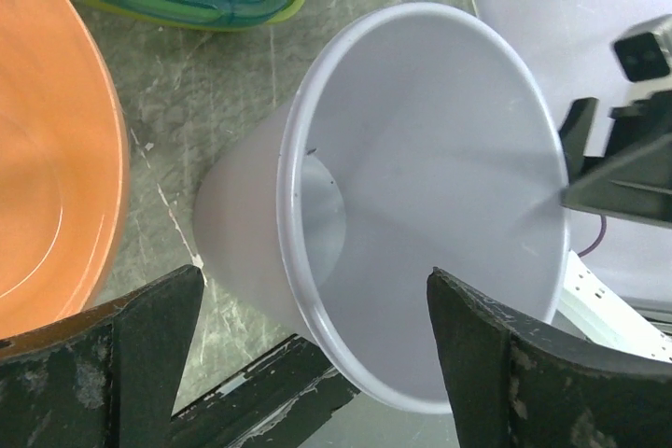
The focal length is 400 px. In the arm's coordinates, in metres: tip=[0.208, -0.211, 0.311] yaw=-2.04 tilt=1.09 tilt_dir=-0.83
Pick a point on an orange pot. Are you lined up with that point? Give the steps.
Orange pot: pixel (32, 134)
Where the gripper would land if it went straight down: (155, 265)
Error right in the image ≈ -0.108 m
Error up in the image ≈ 0.113 m
Image right, in the arm's axes = (cos(yaw), sin(yaw)) = (cos(-2.04), sin(-2.04)) = (-0.452, -0.892)
Image up, in the arm's axes = (-sin(yaw), cos(yaw)) = (0.892, -0.452)
Move = error right · image right + error up · image up = -0.108 · (-0.452, -0.892) + 0.113 · (0.892, -0.452) = (0.150, 0.045) m
Target = tip + move = (0.208, -0.211) + (0.150, 0.045) = (0.358, -0.166) m
Distance to move = √(0.150² + 0.045²) = 0.157 m
Lined up (within 0.02 m)? 0.157 ≥ 0.02, so no
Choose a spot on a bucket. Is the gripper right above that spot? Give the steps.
Bucket: pixel (395, 177)
Where the gripper would land if it went straight down: (155, 265)
Error right in the image ≈ 0.205 m
Error up in the image ≈ 0.091 m
Image right, in the arm's axes = (cos(yaw), sin(yaw)) = (cos(-2.04), sin(-2.04)) = (-0.452, -0.892)
Image up, in the arm's axes = (-sin(yaw), cos(yaw)) = (0.892, -0.452)
Move = error right · image right + error up · image up = 0.205 · (-0.452, -0.892) + 0.091 · (0.892, -0.452) = (-0.011, -0.224) m
Target = tip + move = (0.208, -0.211) + (-0.011, -0.224) = (0.197, -0.435) m
Distance to move = √((-0.011)² + (-0.224)²) = 0.224 m
Lined up (within 0.02 m)? 0.224 ≥ 0.02, so no
